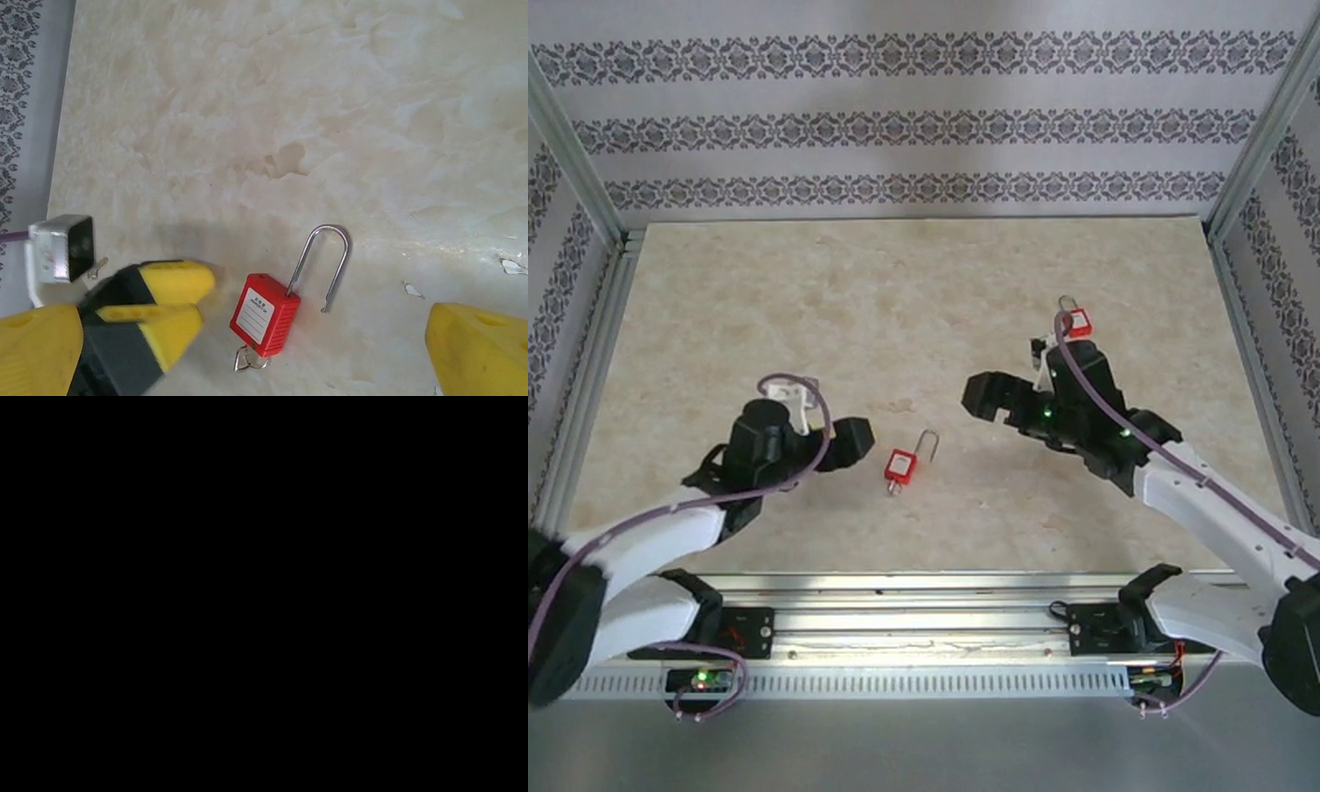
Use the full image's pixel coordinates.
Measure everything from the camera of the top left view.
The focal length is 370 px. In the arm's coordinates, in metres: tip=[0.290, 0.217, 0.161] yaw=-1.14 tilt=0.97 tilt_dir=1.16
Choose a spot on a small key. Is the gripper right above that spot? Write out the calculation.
Small key: pixel (252, 363)
Spot straight below the gripper: (442, 289)
Error right in the picture ~ -0.143 m
Error up in the picture ~ -0.062 m
Picture right, in the arm's axes = (cos(yaw), sin(yaw)) = (cos(-1.14), sin(-1.14)) = (0.418, -0.909)
Picture up, in the arm's axes = (-sin(yaw), cos(yaw)) = (0.909, 0.418)
Move = error right * picture right + error up * picture up = -0.143 * (0.418, -0.909) + (-0.062) * (0.909, 0.418) = (-0.116, 0.104) m
New position = tip + move = (0.290, 0.217) + (-0.116, 0.104) = (0.174, 0.321) m
Length of the move = sqrt((-0.116)**2 + 0.104**2) = 0.156 m
Lined up (within 0.02 m)? 0.156 >= 0.02, so no
